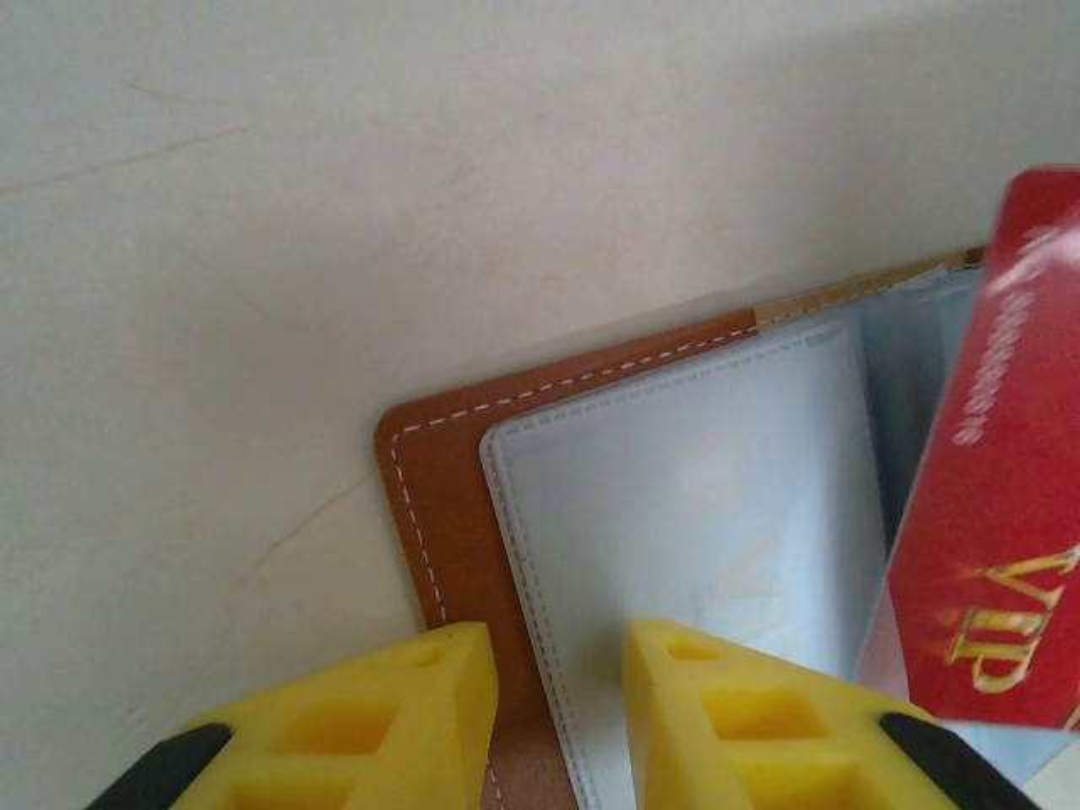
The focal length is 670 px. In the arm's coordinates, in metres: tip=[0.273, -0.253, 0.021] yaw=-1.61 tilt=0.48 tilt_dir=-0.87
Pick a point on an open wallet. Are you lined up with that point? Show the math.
Open wallet: pixel (444, 490)
Where the gripper would land: (548, 646)
Error right in the picture ≈ -0.014 m
Error up in the picture ≈ 0.024 m
Picture right, in the arm's axes = (cos(yaw), sin(yaw)) = (cos(-1.61), sin(-1.61)) = (-0.039, -0.999)
Picture up, in the arm's axes = (-sin(yaw), cos(yaw)) = (0.999, -0.039)
Move = error right × picture right + error up × picture up = -0.014 × (-0.039, -0.999) + 0.024 × (0.999, -0.039) = (0.025, 0.013) m
Target = tip + move = (0.273, -0.253) + (0.025, 0.013) = (0.298, -0.240) m
Length of the move = √(0.025² + 0.013²) = 0.028 m
Lined up (within 0.02 m)? 0.028 ≥ 0.02, so no
